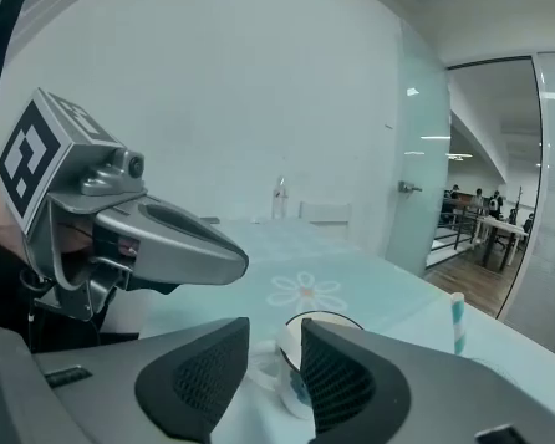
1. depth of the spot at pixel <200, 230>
14.1 cm
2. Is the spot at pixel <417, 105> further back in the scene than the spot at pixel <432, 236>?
No
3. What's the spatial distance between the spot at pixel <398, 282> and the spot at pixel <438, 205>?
152.7 cm
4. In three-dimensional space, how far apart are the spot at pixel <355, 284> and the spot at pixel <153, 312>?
38.8 cm
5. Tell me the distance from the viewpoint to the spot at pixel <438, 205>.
135.8 cm
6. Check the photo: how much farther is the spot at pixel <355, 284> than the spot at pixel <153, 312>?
12.4 cm
